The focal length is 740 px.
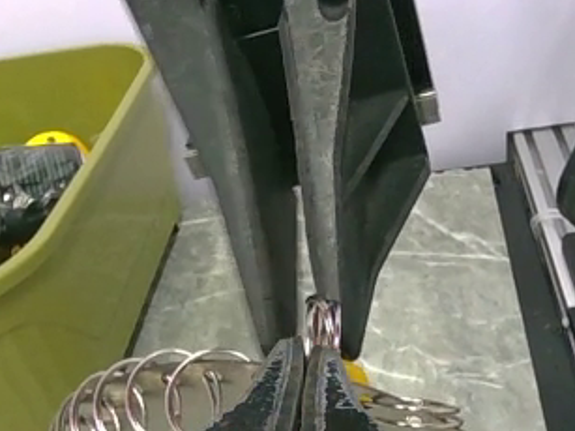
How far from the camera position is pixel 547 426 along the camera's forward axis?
1.492 ft

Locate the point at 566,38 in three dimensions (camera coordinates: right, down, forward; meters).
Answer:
(0.269, -0.170, 0.700)

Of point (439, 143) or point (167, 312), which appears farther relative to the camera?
point (439, 143)

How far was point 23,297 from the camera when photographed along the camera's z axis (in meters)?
0.43

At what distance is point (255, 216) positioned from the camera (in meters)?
0.17

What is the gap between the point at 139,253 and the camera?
1.986 feet

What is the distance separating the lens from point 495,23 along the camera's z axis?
0.70m

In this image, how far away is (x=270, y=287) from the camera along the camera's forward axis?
164mm

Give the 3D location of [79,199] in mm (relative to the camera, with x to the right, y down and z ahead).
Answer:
(-132, -9, 481)

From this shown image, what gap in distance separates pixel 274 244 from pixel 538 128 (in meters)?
0.65

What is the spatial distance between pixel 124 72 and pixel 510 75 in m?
0.37

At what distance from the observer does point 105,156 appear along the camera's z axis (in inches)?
20.82

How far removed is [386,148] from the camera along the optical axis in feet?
0.67

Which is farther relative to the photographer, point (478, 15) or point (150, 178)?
point (478, 15)

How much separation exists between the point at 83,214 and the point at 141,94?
0.16 metres

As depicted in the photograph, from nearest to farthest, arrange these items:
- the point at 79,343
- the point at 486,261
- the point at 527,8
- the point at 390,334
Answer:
the point at 79,343, the point at 390,334, the point at 486,261, the point at 527,8

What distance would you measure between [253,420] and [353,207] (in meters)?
0.08

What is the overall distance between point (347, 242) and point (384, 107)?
52mm

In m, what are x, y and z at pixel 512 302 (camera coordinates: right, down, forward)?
(0.174, 0.067, 0.554)

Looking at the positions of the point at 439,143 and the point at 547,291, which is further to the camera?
the point at 439,143

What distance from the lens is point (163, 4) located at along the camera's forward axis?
0.17 m

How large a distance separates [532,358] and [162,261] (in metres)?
0.35

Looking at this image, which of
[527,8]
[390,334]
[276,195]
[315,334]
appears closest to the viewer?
[315,334]
